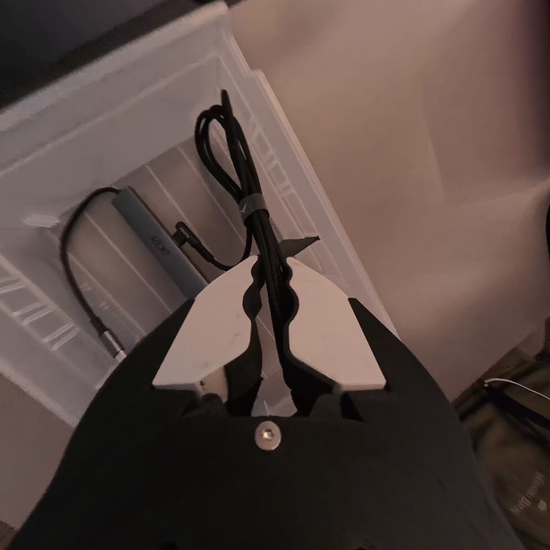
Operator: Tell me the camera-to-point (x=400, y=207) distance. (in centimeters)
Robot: I'd estimate 29.0 centimetres.
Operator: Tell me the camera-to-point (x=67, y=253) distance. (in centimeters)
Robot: I'd estimate 20.7 centimetres.
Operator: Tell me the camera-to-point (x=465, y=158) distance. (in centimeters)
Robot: I'd estimate 30.1 centimetres.
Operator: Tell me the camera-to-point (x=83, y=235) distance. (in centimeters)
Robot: I'd estimate 20.8 centimetres.
